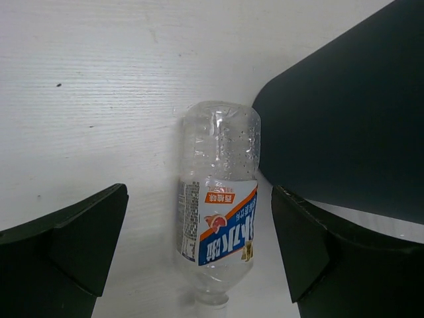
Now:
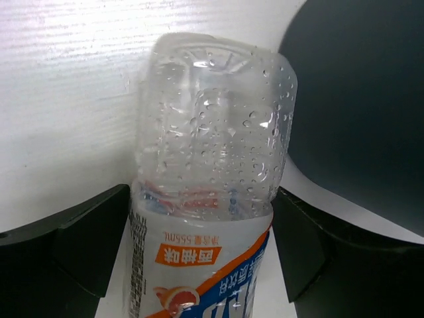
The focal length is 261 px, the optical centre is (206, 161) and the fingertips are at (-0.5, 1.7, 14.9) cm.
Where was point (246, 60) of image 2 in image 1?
[236, 110]
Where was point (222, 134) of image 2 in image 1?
[230, 141]
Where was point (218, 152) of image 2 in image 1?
[229, 149]
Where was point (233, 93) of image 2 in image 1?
[232, 123]
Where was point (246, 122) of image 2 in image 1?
[240, 135]
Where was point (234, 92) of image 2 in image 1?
[232, 123]
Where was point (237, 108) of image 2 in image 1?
[235, 130]
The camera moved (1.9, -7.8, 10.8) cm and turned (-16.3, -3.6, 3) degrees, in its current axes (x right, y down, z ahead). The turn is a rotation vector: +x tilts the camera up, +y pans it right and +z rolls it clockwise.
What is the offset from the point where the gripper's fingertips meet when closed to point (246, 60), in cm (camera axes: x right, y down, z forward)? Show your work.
In image 1: (236, 110)
Lens distortion: small
Corrected for the turn = (236, 110) rotated by (16.3, 3.6, -3) degrees = (252, 23)
Disparity in y = 23 − 60 = -37 px
Pixels from centre = 23 − 161 = -138 px
Depth = (focal length × move down − pixels from centre × move ahead) / disparity = (261 × (-7.8) − (-138) × 10.8) / (-37) = (-2035.8 − (-1490.4)) / (-37) = -545.4 / (-37) = 14.7 cm
Right of the camera = (x − centre x) × depth / focal length = (246 − 206) × 14.7 / 261 = 2.3 cm
Down from the camera = (y − centre y) × depth / focal length = (60 − 161) × 14.7 / 261 = -5.7 cm
From the fingertips = (right, down, depth) − fingertips = (2.3, -5.7, 14.7) − (-0.5, 1.7, 14.9) = (2.8, -7.4, -0.2) cm
If I closed now, would that point be between the fingertips? no
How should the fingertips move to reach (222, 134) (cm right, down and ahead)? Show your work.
In image 1: (230, 141)
Lens distortion: small
Corrected for the turn = (230, 141) rotated by (16.3, 3.6, -3) degrees = (246, 60)
Disparity in y = 60 − 134 = -74 px
Pixels from centre = 60 − 161 = -101 px
Depth = (focal length × move down − pixels from centre × move ahead) / disparity = (261 × (-7.8) − (-101) × 10.8) / (-74) = (-2035.8 − (-1090.8)) / (-74) = -945 / (-74) = 12.8 cm
Right of the camera = (x − centre x) × depth / focal length = (222 − 206) × 12.8 / 261 = 0.8 cm
Down from the camera = (y − centre y) × depth / focal length = (134 − 161) × 12.8 / 261 = -1.3 cm
From the fingertips = (right, down, depth) − fingertips = (0.8, -1.3, 12.8) − (-0.5, 1.7, 14.9) = (1.3, -3.0, -2.1) cm
If I closed now, would that point be between the fingertips? no
